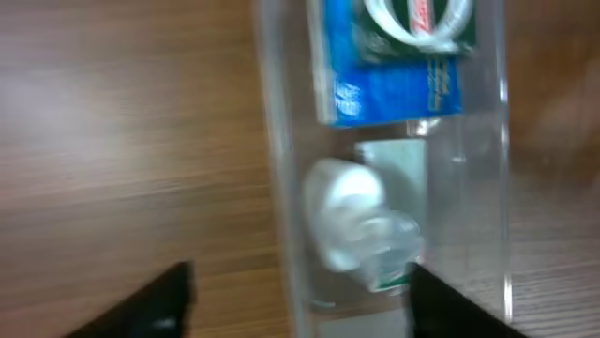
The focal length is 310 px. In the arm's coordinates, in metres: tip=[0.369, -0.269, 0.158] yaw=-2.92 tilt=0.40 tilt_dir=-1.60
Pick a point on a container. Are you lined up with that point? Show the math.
Container: pixel (336, 310)
Where the gripper would land: (279, 195)
Offset right in the image: about 0.052 m
Offset up in the image: about -0.106 m
Image right, in the arm's axes = (cos(yaw), sin(yaw)) = (cos(-2.92), sin(-2.92)) = (-0.976, -0.220)
Image up, in the arm's axes = (-sin(yaw), cos(yaw)) = (0.220, -0.976)
Move = offset right * image right + offset up * image up = 0.052 * (-0.976, -0.220) + (-0.106) * (0.220, -0.976) = (-0.074, 0.092) m
New position = tip + move = (0.369, -0.269) + (-0.074, 0.092) = (0.295, -0.177) m
Length of the move = sqrt((-0.074)^2 + 0.092^2) = 0.118 m
Lined up (within 0.02 m)? 0.118 >= 0.02, so no
